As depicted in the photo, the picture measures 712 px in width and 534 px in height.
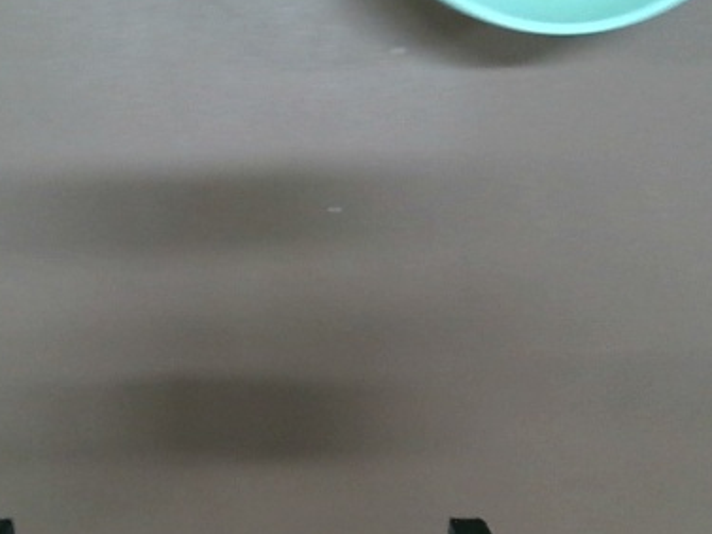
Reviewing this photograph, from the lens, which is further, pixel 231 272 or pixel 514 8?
pixel 231 272

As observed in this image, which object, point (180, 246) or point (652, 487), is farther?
point (652, 487)

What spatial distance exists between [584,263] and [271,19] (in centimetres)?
14.8

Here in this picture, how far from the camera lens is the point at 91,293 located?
0.865ft

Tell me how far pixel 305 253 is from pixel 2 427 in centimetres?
13.4

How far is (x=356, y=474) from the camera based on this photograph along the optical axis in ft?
0.967

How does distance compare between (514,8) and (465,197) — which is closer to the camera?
(514,8)

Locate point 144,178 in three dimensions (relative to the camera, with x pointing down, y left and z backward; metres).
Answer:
(-0.032, 0.076, -0.258)

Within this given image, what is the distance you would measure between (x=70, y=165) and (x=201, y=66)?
58 millimetres

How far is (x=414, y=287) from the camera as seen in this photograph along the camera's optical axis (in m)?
0.281

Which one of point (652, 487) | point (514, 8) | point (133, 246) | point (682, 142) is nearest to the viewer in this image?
point (514, 8)

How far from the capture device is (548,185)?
28.0 centimetres

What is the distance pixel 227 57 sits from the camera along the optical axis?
25.3cm

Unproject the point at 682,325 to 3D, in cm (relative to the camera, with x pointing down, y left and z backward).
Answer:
(2.3, -12.7, -30.0)

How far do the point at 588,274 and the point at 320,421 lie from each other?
0.118m

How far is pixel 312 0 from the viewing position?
0.830 ft

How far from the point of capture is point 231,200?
0.264 meters

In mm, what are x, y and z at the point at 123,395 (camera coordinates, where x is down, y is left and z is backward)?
(49, 89, -274)

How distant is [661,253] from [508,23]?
0.130 metres

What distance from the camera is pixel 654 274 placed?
0.964ft

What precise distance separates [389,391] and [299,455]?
44mm

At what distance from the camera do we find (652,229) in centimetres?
28.9

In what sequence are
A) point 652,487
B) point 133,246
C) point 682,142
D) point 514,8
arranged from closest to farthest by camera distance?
point 514,8
point 133,246
point 682,142
point 652,487
